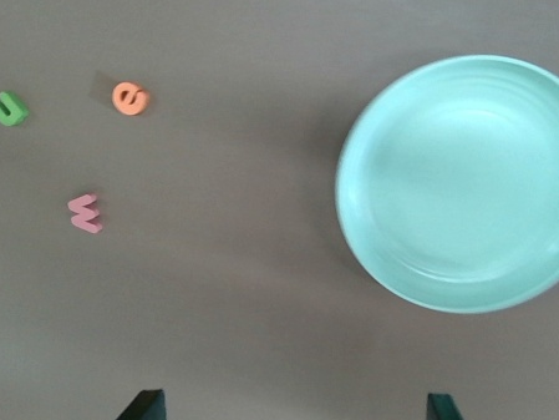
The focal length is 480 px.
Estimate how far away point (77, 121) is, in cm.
40.4
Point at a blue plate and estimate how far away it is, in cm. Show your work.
Position in the image: (473, 172)
Opposite edges: (474, 56), (474, 312)
Size in the image = 312 − 56 = 256 px
Physical size ≈ 19.7 cm
Distance = focal length × physical size ÷ size in the image = 480 × 19.7 ÷ 256 = 36.9 cm
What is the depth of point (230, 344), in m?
0.464
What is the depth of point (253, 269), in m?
0.433
